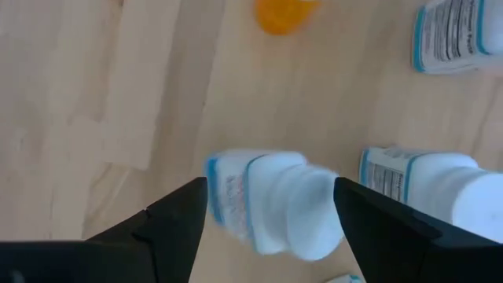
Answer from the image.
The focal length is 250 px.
Q1. If the gripper wants to steer clear of the orange bottle at (281, 14), which way should it move laterally?
[A] right
[B] left
A1. B

Q2. Toward the orange bottle at (281, 14), does the whitish medicine bottle at (271, 197) need to move up or down in the image?
[A] down
[B] up
A2. B

Q3. Is advancing the gripper 14 cm too little to take its fingertips up to the orange bottle at (281, 14)?
[A] Yes
[B] No
A3. B

Q4. Can you tell whether the whitish medicine bottle at (271, 197) is farther from the camera or closer to it than the orange bottle at (281, 14)?
[A] farther
[B] closer
A4. B

